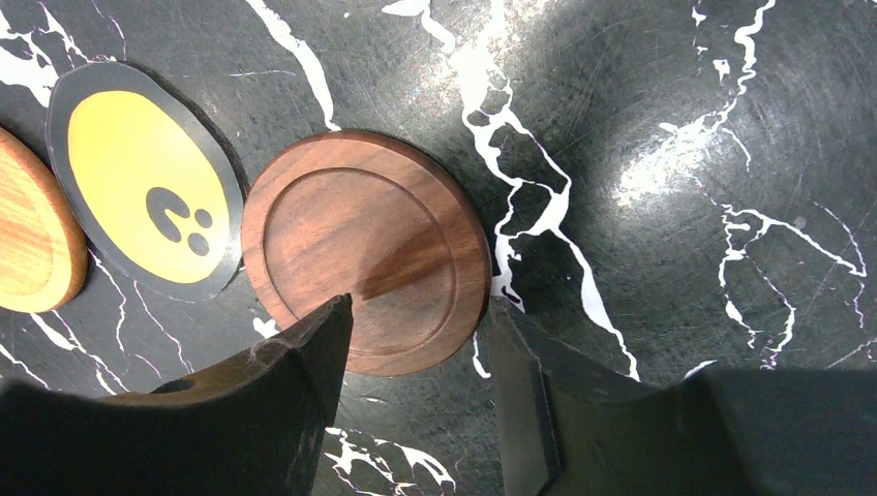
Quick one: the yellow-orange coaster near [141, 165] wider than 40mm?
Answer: Yes
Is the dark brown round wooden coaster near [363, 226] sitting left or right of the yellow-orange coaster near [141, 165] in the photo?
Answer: Right
